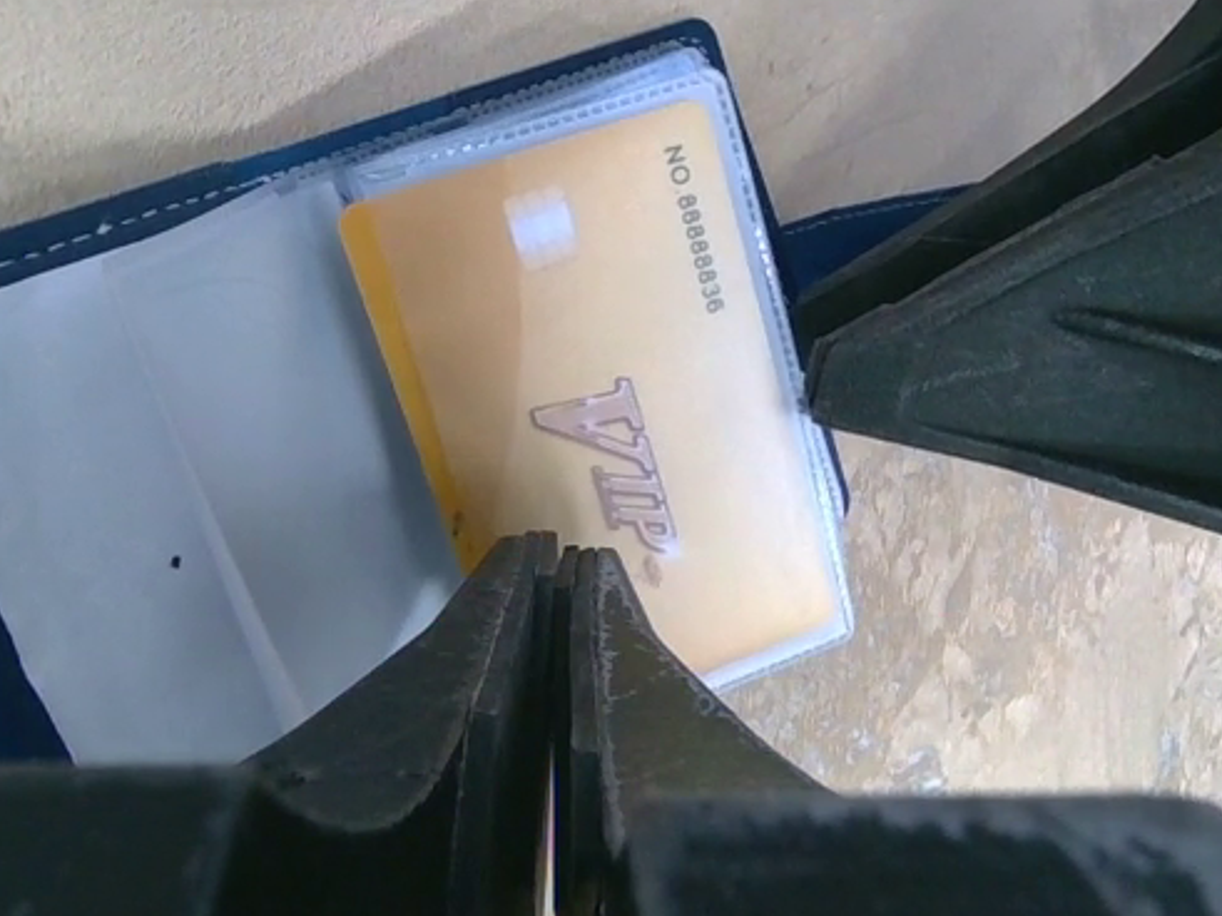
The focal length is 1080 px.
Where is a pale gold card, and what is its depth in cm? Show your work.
Position in the image: (551, 265)
Endpoints: (425, 470), (775, 361)
Apparent size = sqrt((775 - 425)**2 + (470 - 361)**2) = 367 px
True size ~ 5.6 cm
Distance from the camera = focal length * true size / apparent size = 1080 * 5.6 / 367 = 16.5 cm
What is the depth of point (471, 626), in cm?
10.5
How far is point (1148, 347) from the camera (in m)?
0.15
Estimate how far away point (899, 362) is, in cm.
15.8
